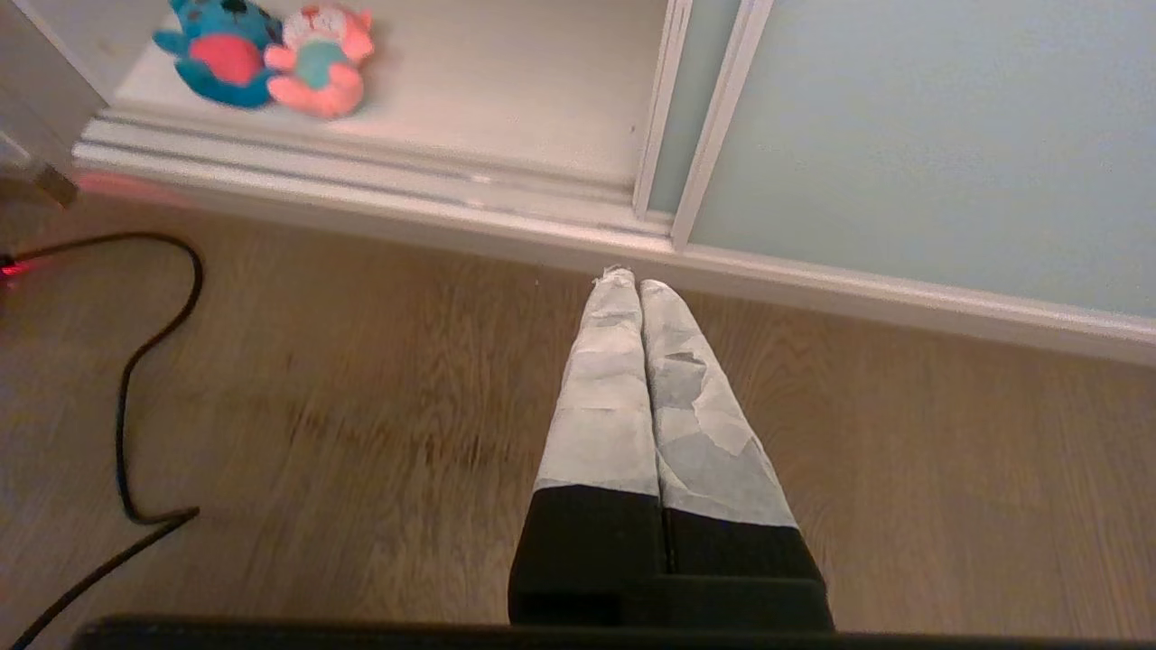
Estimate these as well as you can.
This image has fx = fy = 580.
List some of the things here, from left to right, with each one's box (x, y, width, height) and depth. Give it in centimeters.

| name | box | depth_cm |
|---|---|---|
| blue plush toy | [154, 0, 128, 108] | 71.8 |
| pink plush toy | [265, 4, 109, 114] | 73.2 |

